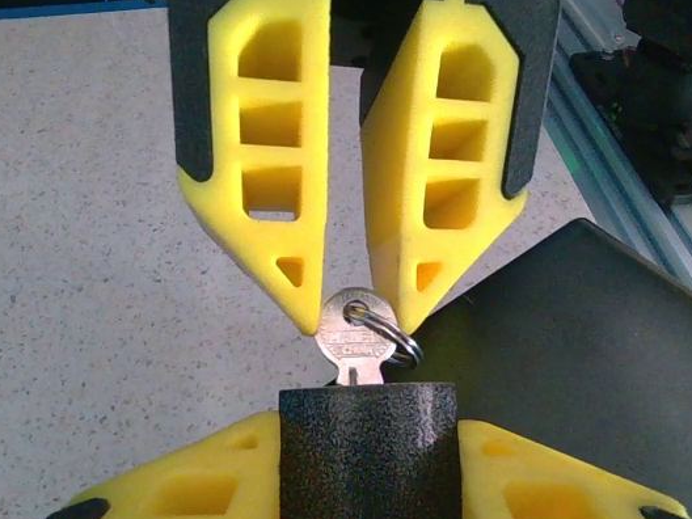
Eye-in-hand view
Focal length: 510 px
Along the tool axis, the key at (357, 334) sits beyond the tool tip by 1.4 centimeters.
Seen from the wrist camera, the key at (357, 334) is offset from the fingertips by 0.3 centimeters to the left.
Per the wrist feed, pointing the jaws at the key at (357, 334) needs a move up.
